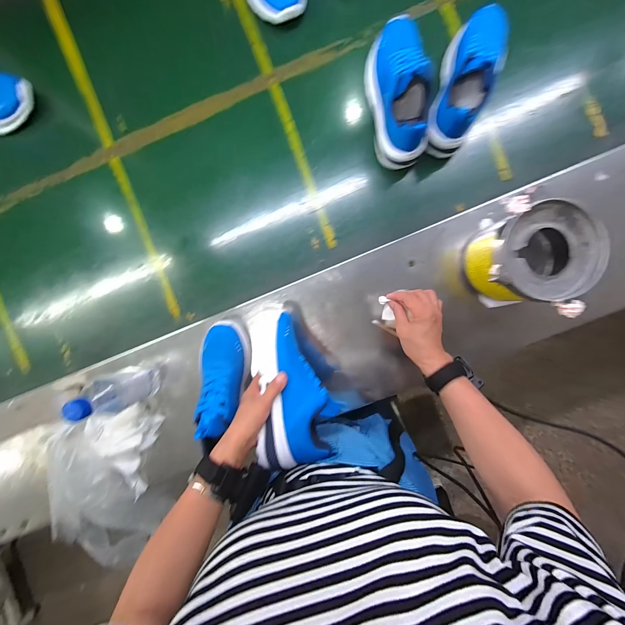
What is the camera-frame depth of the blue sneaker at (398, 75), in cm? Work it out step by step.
Edge pixels: (398, 15), (398, 169)
True span parallel to the image plane ≈ 26.0 cm
Span in pixels = 169 − 15 = 154 px
Focal length ≈ 280 px
Depth = focal length × true span / span in pixels = 280 × 26.0 / 154 = 47.3 cm
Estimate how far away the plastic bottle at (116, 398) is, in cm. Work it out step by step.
Edge pixels: (60, 413), (159, 376)
True span parallel to the image plane ≈ 17.7 cm
Span in pixels = √((159 − 60)² + (413 − 376)²) = 106 px
Depth = focal length × true span / span in pixels = 280 × 17.7 / 106 = 46.8 cm
